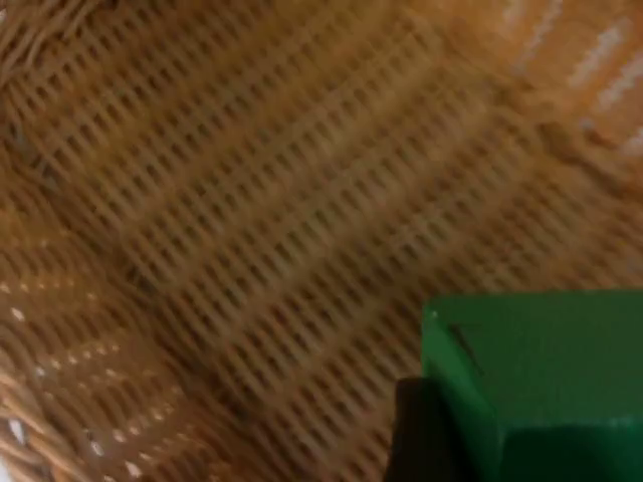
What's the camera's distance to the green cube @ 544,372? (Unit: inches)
~3.5 in
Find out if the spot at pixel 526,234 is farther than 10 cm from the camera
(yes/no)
yes
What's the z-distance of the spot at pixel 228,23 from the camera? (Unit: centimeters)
~21.0 cm
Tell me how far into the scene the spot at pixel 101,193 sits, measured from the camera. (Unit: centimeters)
~20.0 cm
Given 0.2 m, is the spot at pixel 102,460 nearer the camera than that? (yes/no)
yes
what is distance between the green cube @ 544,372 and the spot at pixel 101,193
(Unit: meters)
~0.156 m
